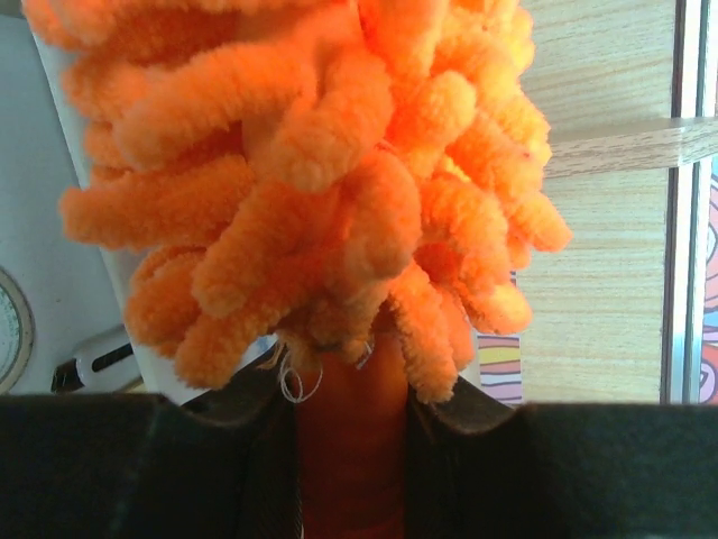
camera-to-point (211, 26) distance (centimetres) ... 6.8
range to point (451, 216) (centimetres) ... 7.2
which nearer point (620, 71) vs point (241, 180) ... point (241, 180)
